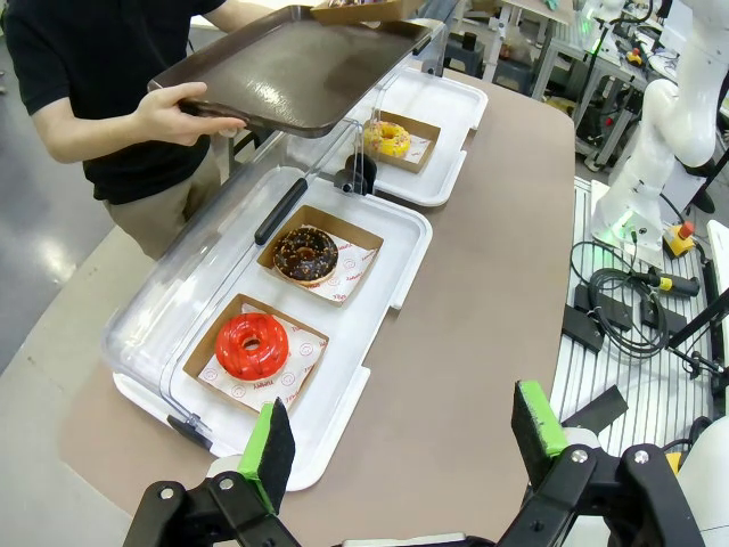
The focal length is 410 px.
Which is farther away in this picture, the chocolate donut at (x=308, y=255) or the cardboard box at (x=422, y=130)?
the cardboard box
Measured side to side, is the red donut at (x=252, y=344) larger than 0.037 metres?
yes
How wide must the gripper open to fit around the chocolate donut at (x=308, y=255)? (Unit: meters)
0.090 metres
